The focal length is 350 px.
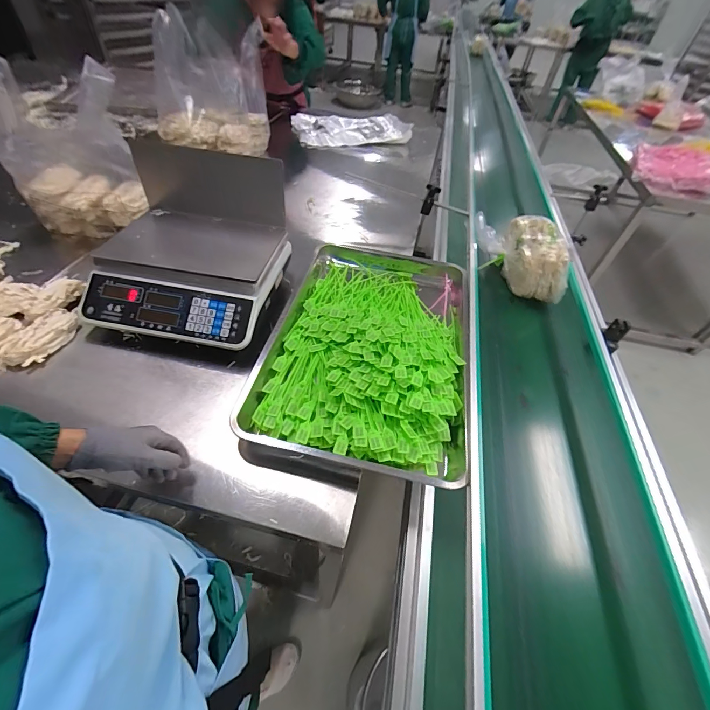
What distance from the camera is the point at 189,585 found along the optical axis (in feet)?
1.139

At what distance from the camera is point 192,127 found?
1149 millimetres

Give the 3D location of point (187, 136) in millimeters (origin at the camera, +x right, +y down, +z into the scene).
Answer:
(-555, -725, 1159)

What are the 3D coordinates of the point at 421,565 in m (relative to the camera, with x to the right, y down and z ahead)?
(0.108, 0.342, 0.566)

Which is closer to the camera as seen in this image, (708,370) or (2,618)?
(2,618)

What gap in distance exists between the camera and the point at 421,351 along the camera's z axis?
692mm

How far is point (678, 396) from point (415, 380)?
7.370ft

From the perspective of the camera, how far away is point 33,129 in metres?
0.802

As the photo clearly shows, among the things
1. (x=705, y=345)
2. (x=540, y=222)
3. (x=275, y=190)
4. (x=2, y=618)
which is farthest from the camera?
(x=705, y=345)

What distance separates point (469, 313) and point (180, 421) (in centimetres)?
60.3

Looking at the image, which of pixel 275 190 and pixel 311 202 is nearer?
pixel 275 190

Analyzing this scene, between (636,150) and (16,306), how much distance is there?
7.433 ft

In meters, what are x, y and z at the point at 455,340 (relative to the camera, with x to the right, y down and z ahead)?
(0.221, -0.031, 0.769)

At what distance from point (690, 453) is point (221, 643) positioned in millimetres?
2610

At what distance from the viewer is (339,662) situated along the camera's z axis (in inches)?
40.87

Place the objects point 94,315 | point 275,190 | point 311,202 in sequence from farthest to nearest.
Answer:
point 311,202 > point 275,190 > point 94,315

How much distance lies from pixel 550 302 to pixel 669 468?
179.8 centimetres

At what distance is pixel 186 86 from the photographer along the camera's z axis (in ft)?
3.965

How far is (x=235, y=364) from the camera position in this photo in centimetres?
69.6

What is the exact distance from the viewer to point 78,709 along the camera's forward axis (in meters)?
0.150

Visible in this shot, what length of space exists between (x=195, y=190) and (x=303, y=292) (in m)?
0.368

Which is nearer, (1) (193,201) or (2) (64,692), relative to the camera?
(2) (64,692)

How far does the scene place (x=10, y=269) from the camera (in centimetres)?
81.9
